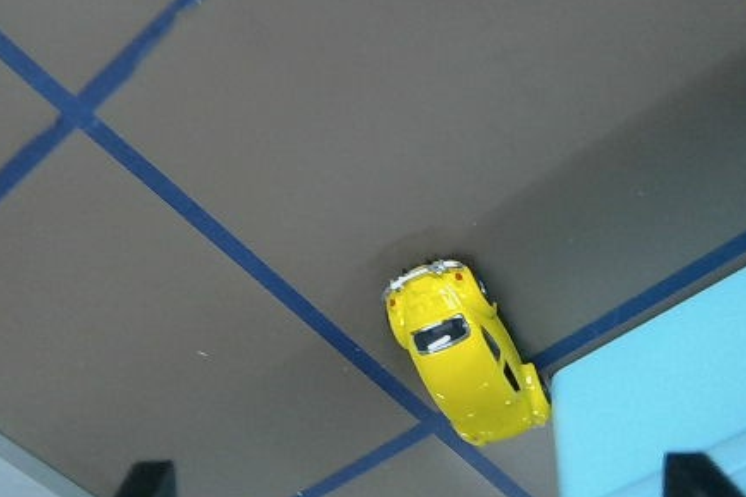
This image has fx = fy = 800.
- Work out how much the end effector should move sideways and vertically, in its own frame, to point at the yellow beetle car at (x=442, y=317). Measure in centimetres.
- Move the gripper 2.5 centimetres to the right and 2.1 centimetres down.
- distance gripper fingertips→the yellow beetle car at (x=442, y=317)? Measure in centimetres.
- 19.2 centimetres from the fingertips.
